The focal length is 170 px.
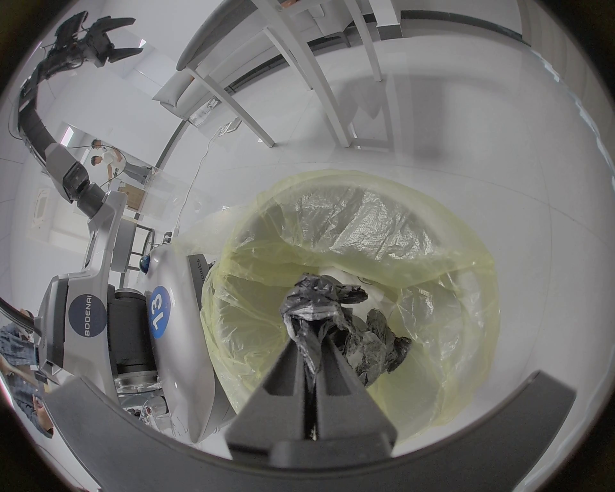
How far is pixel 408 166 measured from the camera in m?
0.325

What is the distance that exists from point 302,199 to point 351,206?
0.145ft

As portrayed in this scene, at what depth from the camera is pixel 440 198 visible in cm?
27.8

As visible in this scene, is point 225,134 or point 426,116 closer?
point 426,116

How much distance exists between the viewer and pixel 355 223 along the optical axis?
0.125 meters

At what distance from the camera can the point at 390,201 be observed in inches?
4.18

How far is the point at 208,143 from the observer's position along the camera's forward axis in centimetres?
103.7

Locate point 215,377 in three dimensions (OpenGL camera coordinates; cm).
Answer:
(-14.1, -20.2, -19.4)

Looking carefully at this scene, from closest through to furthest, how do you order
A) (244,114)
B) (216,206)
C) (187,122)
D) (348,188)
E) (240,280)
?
(348,188) → (240,280) → (244,114) → (216,206) → (187,122)

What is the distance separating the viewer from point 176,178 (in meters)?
1.292

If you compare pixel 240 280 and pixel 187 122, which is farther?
pixel 187 122

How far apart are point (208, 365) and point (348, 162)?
52.7cm

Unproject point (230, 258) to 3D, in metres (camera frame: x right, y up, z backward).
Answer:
(-0.082, -0.012, -0.169)

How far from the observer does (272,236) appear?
167 millimetres

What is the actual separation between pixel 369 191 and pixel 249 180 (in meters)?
0.595

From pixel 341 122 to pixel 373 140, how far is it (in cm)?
10.2

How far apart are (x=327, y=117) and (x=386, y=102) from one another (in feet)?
0.682

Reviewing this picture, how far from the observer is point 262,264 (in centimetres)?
18.0

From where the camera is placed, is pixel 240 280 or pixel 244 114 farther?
pixel 244 114

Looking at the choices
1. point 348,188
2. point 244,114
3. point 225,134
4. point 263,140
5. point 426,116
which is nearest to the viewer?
point 348,188

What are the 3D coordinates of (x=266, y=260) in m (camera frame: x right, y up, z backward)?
(-0.045, -0.015, -0.181)

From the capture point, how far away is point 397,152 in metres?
0.345

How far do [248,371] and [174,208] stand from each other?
1387 mm
